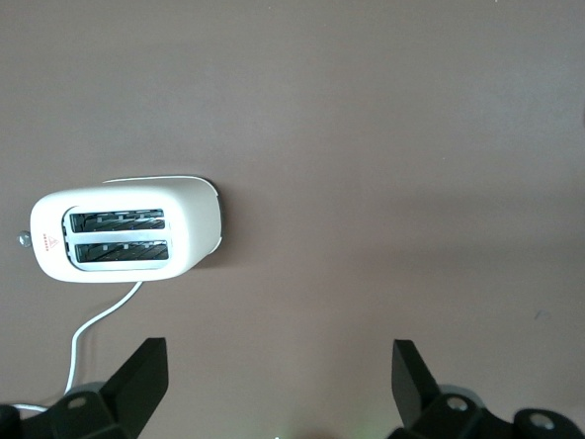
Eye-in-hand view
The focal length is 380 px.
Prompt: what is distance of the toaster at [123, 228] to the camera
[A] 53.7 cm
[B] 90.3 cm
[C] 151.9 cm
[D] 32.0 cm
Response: [A]

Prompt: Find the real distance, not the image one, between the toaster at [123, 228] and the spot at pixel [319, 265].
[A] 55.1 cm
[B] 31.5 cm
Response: [B]

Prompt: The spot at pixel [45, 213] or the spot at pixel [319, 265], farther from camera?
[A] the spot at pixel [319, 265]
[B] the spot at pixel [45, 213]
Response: [A]

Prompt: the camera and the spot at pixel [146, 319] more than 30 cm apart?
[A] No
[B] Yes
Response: [B]

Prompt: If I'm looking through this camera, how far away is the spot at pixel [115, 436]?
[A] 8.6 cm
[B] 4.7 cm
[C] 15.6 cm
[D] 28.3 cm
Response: [A]

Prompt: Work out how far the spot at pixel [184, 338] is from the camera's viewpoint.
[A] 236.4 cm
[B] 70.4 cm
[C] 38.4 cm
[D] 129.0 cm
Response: [B]

